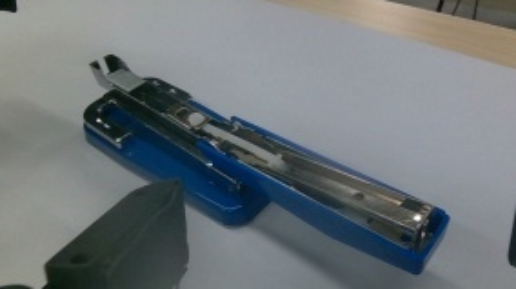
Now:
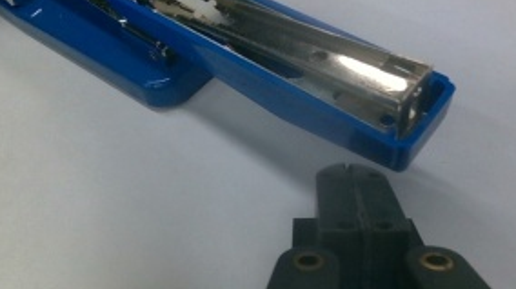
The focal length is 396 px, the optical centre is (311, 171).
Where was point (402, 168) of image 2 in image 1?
[418, 272]
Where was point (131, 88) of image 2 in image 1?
[210, 210]
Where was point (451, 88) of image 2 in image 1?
[447, 217]
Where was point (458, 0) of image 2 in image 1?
[447, 142]
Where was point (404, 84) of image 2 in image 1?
[417, 216]
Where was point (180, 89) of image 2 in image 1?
[247, 212]
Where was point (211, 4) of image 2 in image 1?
[279, 157]
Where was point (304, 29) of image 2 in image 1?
[345, 177]
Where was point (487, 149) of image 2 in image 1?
[477, 256]
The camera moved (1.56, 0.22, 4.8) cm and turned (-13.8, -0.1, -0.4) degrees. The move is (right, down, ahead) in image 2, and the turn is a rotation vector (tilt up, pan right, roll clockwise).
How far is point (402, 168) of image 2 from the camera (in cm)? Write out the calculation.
Match in image 1: (418, 272)
Lens distortion: small
Corrected for the turn = (418, 272) rotated by (13.8, 0.1, 0.4) degrees = (415, 175)
Shift in x = 415 − 402 = 13 px
Pixels from centre = 415 − 311 = 104 px
Depth = (focal length × move right − pixels from centre × move ahead) ÷ shift = (396 × 1.56 − 104 × 4.8) ÷ 13 = (617.76 − 499.2) ÷ 13 = 118.56 ÷ 13 = 9.1 cm
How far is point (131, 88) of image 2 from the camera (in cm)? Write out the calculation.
Match in image 1: (210, 210)
Lens distortion: small
Corrected for the turn = (210, 210) rotated by (13.8, 0.1, 0.4) degrees = (210, 113)
Shift in x = 210 − 131 = 79 px
Pixels from centre = 210 − 311 = -101 px
Depth = (focal length × move right − pixels from centre × move ahead) ÷ shift = (396 × 1.56 − (-101) × 4.8) ÷ 79 = (617.76 − (-484.8)) ÷ 79 = 1102.56 ÷ 79 = 14.0 cm
